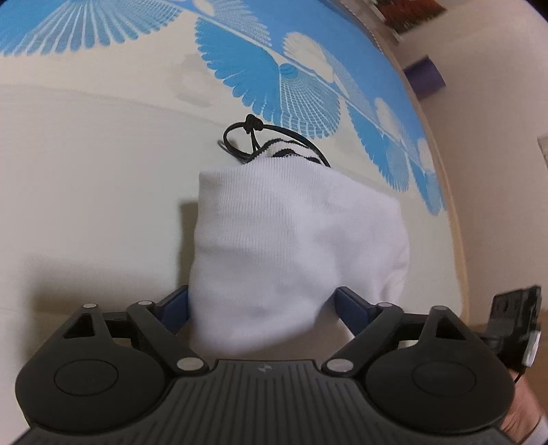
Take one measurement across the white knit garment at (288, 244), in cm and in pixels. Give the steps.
Actual span ≈ 9.6 cm
Endpoints: (264, 158), (312, 326)
Apparent span = √((312 − 264)² + (326 − 158)²) = 175 px
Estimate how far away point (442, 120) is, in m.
1.087
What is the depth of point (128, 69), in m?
0.165
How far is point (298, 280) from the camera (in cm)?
12.7
